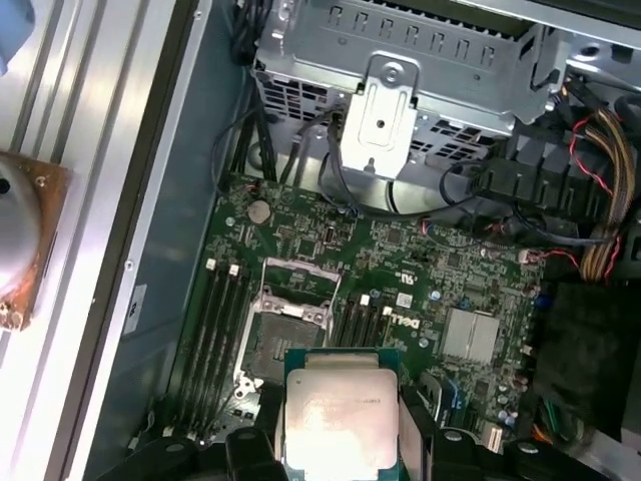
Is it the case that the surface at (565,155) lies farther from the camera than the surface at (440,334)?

no

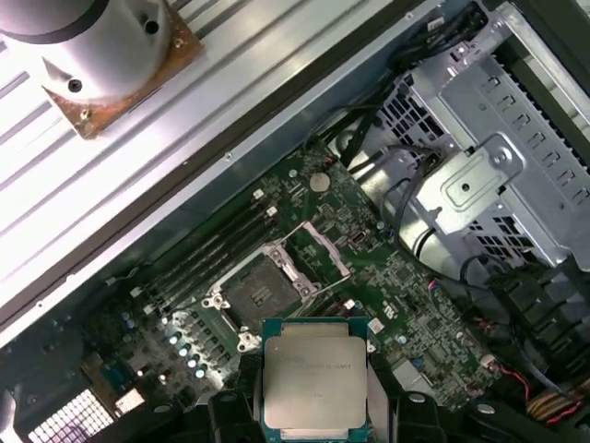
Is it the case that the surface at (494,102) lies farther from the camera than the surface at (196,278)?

no

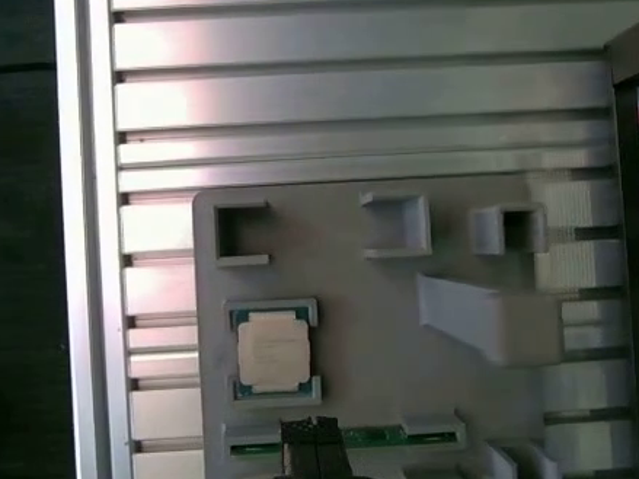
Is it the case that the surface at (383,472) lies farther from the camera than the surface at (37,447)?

no

